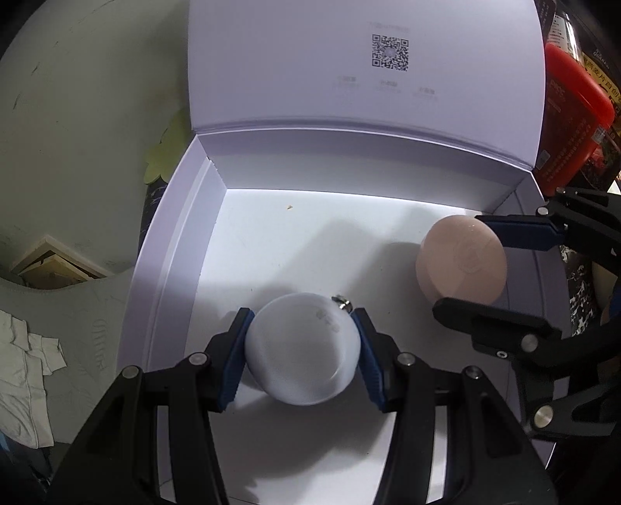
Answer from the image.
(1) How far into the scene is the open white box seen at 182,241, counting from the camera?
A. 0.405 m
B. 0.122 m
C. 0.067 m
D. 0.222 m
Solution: B
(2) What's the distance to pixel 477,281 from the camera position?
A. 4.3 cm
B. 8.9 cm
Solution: B
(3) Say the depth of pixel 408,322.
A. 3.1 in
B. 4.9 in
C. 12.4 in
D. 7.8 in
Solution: B
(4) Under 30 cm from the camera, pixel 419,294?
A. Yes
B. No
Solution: A
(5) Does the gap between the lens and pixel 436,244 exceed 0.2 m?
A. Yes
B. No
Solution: B
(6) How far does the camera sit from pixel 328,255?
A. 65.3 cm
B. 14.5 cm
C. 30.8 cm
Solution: B
